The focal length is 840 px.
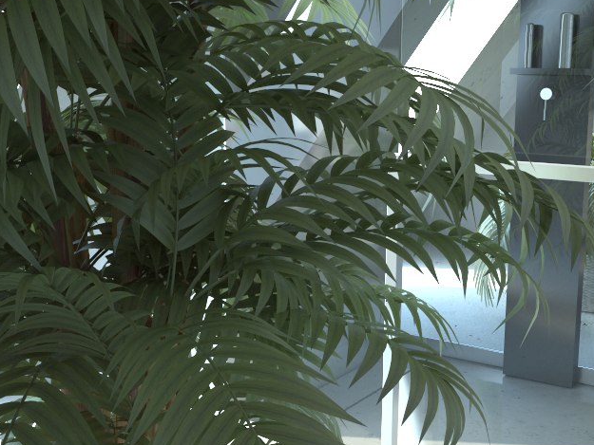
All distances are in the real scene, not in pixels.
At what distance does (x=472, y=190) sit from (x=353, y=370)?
1.46 metres

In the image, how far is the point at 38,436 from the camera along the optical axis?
736 millimetres

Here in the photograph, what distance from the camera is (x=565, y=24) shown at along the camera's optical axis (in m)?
1.75

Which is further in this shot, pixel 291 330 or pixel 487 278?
pixel 487 278

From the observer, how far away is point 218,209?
831 mm

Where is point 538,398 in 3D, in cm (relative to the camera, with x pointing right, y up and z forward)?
(55, -41, 190)

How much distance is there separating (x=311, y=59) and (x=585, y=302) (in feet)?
4.64

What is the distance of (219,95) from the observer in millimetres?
922

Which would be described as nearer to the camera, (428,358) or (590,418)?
(428,358)

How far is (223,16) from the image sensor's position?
3.13 feet

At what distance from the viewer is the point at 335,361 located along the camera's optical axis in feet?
7.28

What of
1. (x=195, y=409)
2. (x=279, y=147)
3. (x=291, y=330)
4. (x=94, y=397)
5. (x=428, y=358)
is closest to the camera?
(x=195, y=409)

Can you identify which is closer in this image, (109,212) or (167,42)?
(167,42)

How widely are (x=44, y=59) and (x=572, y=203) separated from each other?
1.38 m

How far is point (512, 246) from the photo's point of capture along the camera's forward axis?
1888mm

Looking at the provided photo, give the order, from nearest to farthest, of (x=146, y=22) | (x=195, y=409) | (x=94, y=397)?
(x=195, y=409), (x=146, y=22), (x=94, y=397)

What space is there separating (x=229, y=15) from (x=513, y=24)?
1044 mm

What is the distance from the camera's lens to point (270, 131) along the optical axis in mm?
2240

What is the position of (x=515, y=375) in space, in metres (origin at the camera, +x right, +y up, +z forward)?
(0.51, -0.36, 1.93)

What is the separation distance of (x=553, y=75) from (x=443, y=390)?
1254 millimetres

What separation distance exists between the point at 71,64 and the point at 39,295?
210 millimetres

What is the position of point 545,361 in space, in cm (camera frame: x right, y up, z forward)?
(56, -32, 188)

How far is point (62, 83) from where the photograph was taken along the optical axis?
91cm
